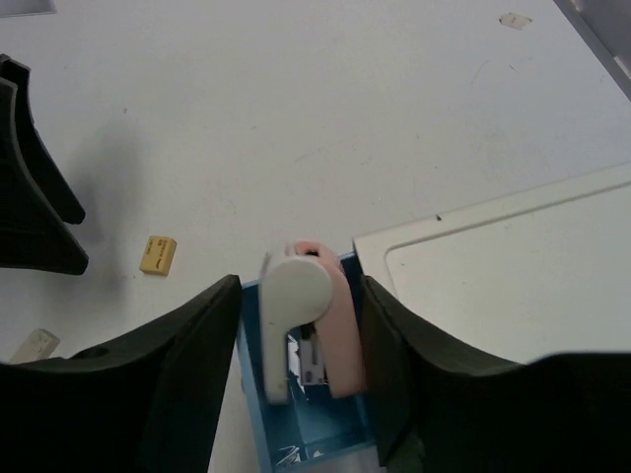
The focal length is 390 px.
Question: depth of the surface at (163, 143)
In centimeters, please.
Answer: around 40.0 cm

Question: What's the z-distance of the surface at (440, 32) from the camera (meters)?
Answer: around 0.422 m

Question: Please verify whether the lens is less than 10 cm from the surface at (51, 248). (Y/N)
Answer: N

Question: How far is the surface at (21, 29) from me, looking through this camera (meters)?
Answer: around 0.504 m

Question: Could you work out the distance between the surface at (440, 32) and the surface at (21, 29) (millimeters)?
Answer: around 534 mm

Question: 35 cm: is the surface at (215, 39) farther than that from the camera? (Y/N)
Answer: Y

